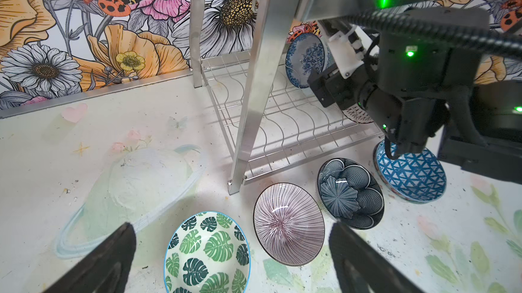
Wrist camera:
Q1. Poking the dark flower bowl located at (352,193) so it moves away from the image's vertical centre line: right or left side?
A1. left

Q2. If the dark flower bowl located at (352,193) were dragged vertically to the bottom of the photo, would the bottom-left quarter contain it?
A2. no

